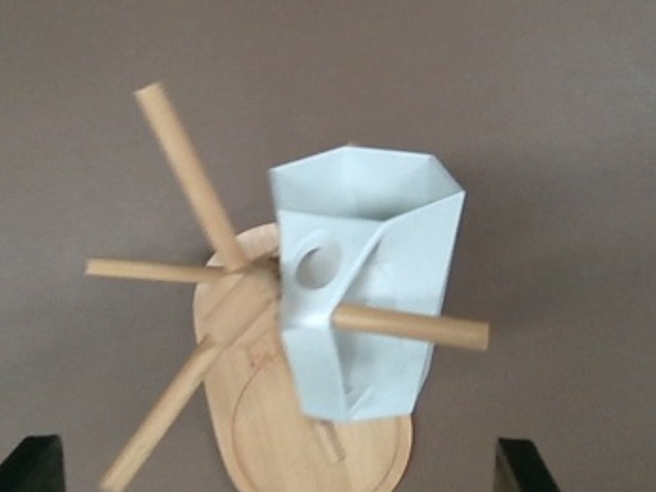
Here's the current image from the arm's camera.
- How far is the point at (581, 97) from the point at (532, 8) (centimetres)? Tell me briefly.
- Best guess: 7.5 centimetres.
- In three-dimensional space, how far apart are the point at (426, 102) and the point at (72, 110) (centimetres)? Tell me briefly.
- roughly 25.8 centimetres
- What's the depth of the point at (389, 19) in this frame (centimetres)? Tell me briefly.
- Estimated at 53.0 centimetres.
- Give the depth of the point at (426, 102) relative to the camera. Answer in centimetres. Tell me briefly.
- Approximately 53.2 centimetres.
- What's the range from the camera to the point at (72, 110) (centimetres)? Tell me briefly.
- Somewhere near 52.4 centimetres.
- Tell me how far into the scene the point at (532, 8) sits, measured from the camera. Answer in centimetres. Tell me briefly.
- Maybe 53.2 centimetres.
